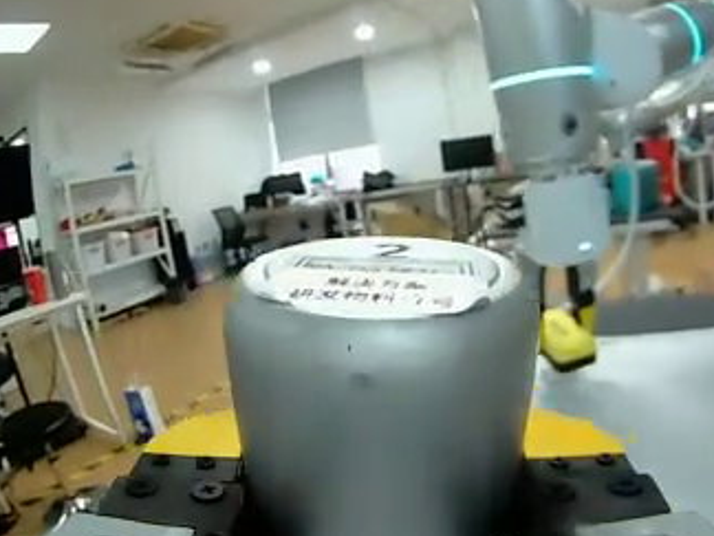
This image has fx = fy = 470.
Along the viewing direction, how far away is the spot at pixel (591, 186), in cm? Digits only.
38.2
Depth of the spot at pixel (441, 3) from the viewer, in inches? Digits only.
153.7
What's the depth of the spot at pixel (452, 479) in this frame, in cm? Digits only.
6.6
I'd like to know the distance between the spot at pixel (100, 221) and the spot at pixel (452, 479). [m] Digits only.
4.935
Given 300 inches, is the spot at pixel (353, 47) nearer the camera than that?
yes
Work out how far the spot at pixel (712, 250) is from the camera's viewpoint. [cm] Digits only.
283.3
